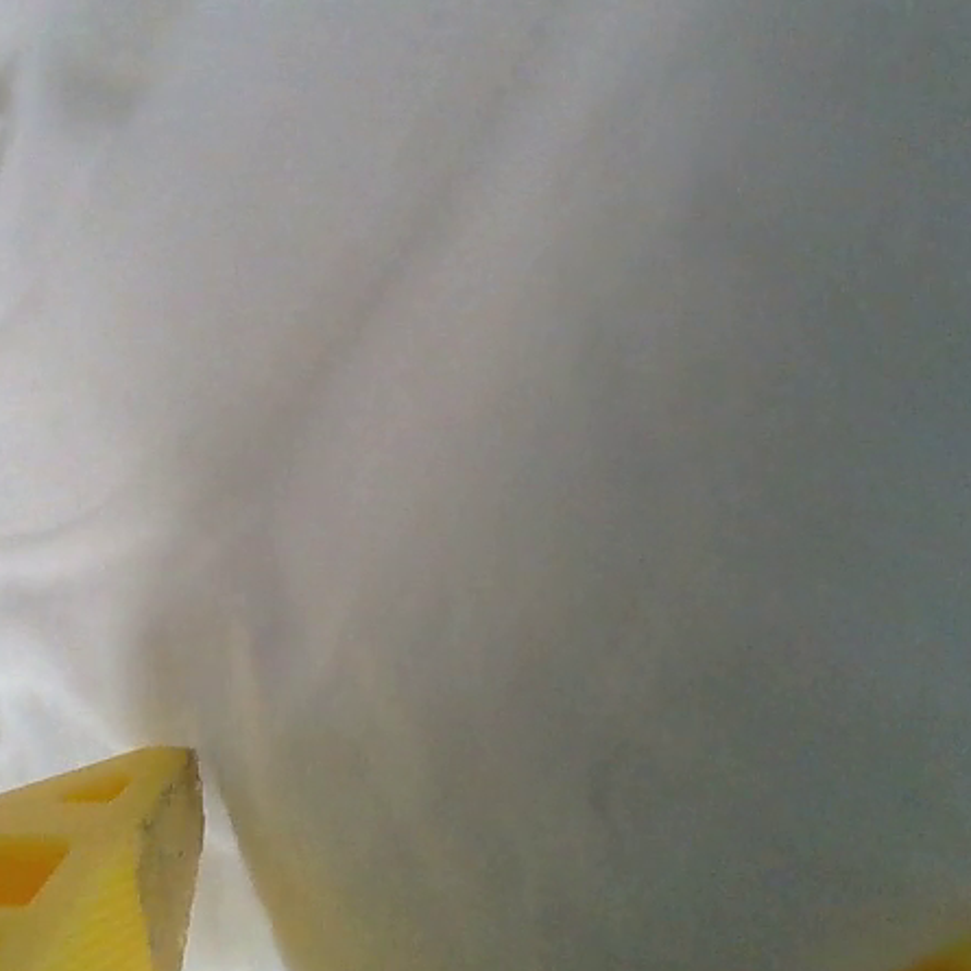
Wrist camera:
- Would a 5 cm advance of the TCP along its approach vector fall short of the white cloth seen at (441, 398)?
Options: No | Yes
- No
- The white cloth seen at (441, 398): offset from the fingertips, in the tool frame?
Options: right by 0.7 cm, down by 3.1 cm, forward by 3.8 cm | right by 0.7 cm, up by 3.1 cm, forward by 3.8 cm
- right by 0.7 cm, up by 3.1 cm, forward by 3.8 cm
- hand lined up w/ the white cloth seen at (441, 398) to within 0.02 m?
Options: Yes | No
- No
